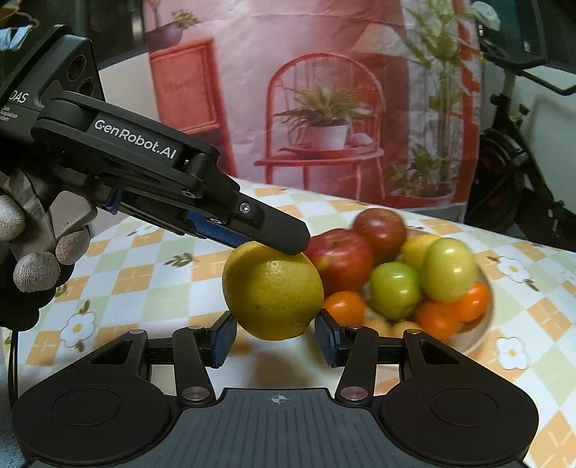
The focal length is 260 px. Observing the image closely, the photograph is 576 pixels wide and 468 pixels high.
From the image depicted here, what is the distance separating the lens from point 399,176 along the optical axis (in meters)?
0.917

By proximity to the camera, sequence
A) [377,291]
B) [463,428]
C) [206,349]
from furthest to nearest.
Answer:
[377,291], [206,349], [463,428]

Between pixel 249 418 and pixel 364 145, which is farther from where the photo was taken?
pixel 364 145

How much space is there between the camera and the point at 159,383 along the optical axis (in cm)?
18.2

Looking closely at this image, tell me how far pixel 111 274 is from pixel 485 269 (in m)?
0.482

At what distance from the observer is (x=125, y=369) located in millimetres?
61

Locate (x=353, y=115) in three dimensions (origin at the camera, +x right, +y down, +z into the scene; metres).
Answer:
(0.256, -0.447, 0.777)

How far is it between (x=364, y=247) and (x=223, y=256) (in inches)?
7.06

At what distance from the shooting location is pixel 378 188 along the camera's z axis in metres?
0.933

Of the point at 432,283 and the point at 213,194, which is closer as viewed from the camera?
the point at 213,194

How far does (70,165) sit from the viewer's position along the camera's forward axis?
3.49 inches

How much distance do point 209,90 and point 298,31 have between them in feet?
1.087

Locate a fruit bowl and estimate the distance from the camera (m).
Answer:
[482, 324], 0.166 m

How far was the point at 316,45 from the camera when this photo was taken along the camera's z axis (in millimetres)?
637

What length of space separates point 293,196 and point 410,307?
0.325m

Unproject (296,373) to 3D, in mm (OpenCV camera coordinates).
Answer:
(16, 90, 186)

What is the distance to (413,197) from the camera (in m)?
0.971

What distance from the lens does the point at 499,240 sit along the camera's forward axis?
29.4 centimetres
